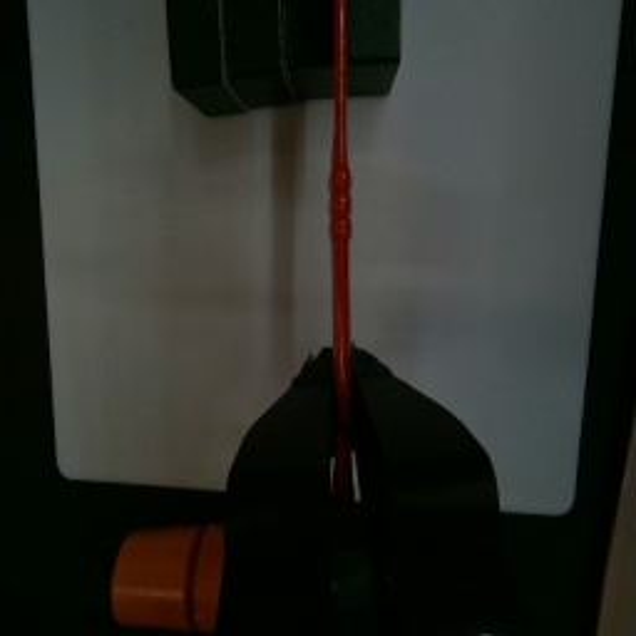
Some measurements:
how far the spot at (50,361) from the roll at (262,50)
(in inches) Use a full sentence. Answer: As the crow flies, the spot at (50,361) to the roll at (262,50) is 6.5 in.
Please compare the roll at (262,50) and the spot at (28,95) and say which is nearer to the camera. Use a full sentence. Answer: For the roll at (262,50) versus the spot at (28,95), closer to the camera is the roll at (262,50).
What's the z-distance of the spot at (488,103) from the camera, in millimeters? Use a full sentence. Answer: The spot at (488,103) is at a depth of 177 mm.
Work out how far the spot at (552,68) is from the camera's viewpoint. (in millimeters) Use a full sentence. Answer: The spot at (552,68) has a depth from the camera of 174 mm.
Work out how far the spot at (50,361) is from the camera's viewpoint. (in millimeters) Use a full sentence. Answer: In camera coordinates, the spot at (50,361) has a depth of 206 mm.
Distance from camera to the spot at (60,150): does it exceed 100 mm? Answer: yes
